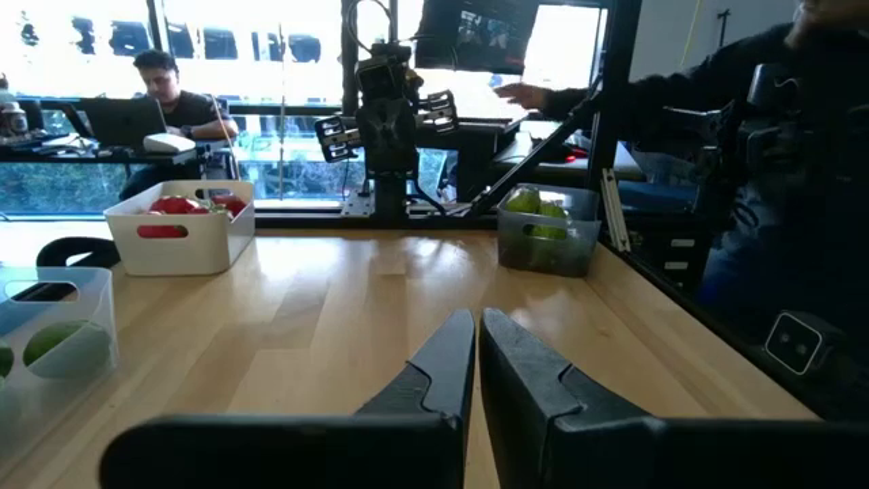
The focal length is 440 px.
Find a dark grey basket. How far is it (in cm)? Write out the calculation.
Pixel: (547, 256)
Edges: (498, 225), (598, 235)
Size in the image = √((598 - 498)² + (235 - 225)²) = 100 px
True size ≈ 13.2 cm
Distance from the camera = focal length · true size / size in the image = 440 · 13.2 / 100 = 58.1 cm
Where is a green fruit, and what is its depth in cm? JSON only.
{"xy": [59, 332], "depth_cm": 34.2}
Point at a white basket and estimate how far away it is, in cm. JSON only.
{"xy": [204, 253], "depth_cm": 55.7}
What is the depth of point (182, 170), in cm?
206.8
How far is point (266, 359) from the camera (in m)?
0.40
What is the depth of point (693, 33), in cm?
323.0
